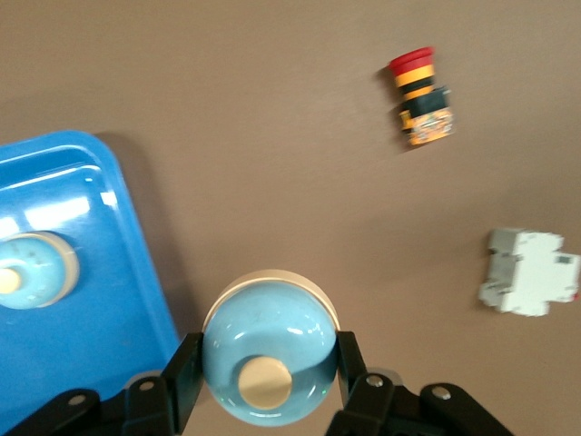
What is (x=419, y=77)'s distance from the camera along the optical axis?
11.65 inches

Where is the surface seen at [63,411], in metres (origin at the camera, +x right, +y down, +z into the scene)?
(-0.065, 0.054, 0.099)

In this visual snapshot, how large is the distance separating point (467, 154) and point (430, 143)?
0.128 feet

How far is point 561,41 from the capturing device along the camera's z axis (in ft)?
1.099

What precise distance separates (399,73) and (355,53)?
0.152 ft

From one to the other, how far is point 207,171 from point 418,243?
21.2cm

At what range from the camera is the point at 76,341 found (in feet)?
1.032

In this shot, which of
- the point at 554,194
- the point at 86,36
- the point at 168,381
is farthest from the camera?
the point at 554,194

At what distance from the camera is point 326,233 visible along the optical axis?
331 millimetres

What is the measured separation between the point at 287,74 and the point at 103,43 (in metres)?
0.157

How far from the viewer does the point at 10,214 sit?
11.77 inches

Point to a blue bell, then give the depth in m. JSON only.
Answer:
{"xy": [270, 359], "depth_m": 0.126}

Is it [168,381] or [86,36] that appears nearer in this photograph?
[168,381]

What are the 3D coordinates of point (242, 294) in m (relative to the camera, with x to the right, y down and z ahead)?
(-0.020, 0.031, 0.143)

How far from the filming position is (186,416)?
5.06 inches

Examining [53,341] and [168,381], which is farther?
[53,341]

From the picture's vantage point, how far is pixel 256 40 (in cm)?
30.7

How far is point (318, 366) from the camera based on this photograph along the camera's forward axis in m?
0.134
